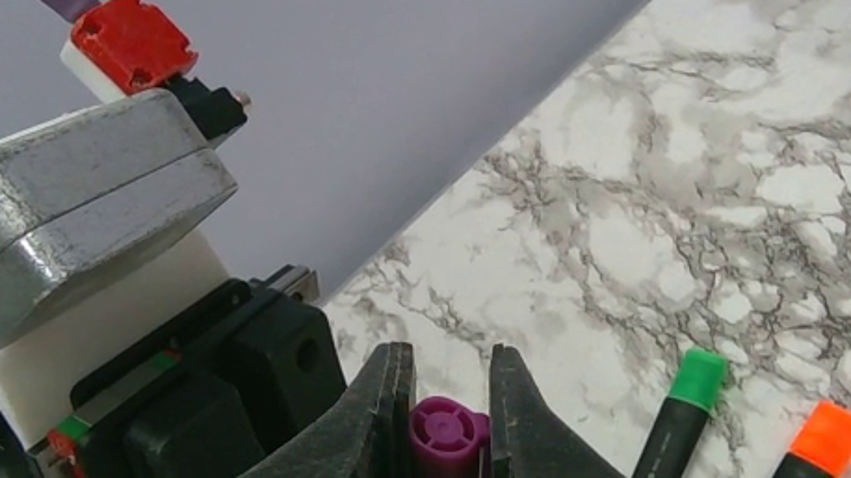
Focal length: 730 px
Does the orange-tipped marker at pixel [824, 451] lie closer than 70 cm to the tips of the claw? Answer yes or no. yes
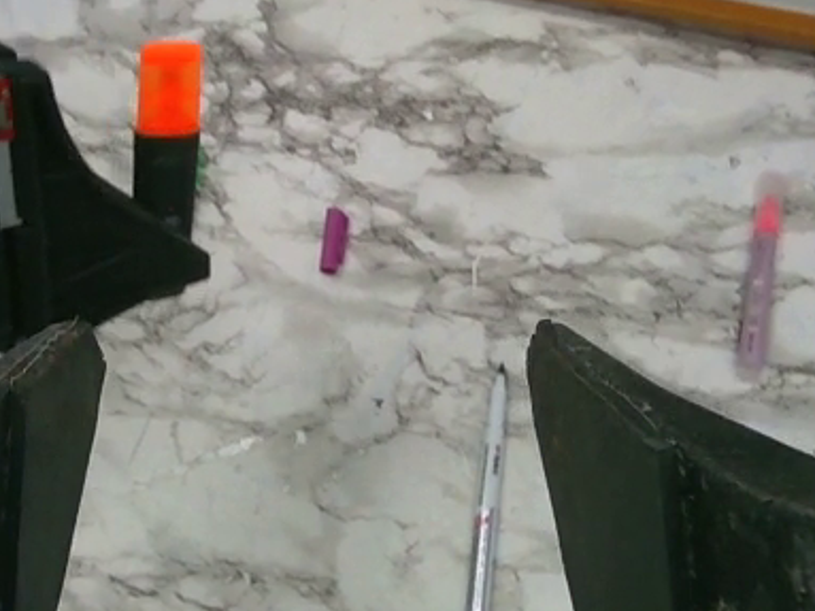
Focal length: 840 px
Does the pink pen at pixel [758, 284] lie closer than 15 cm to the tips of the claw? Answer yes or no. no
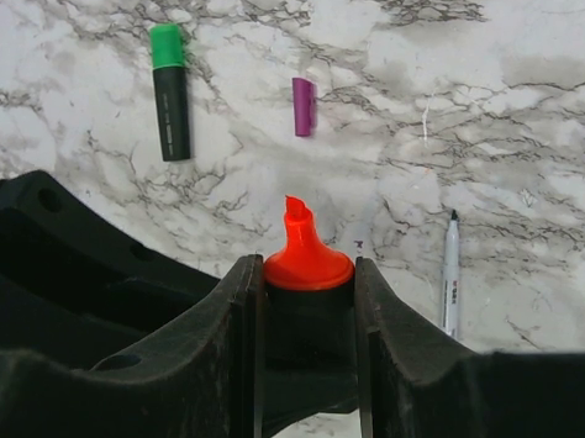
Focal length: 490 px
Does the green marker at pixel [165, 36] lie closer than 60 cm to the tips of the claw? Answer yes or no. yes
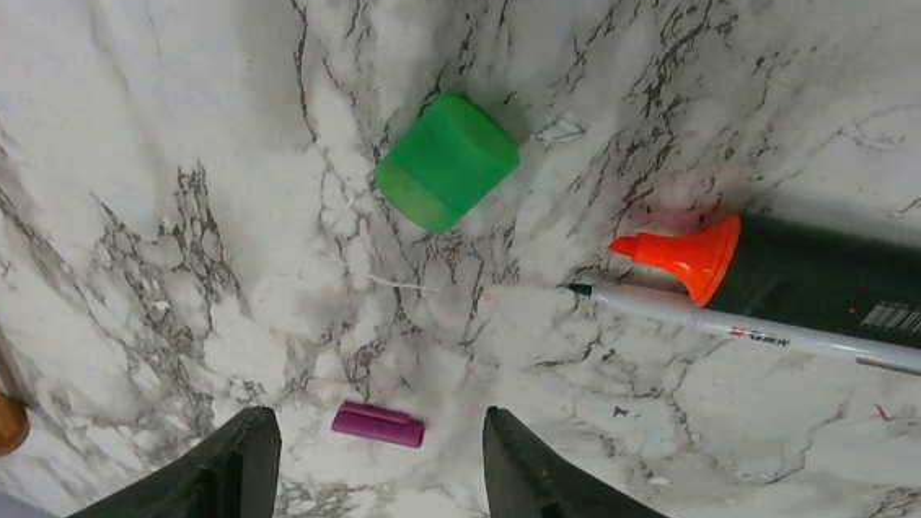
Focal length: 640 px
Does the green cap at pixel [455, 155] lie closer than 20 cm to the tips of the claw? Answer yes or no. yes
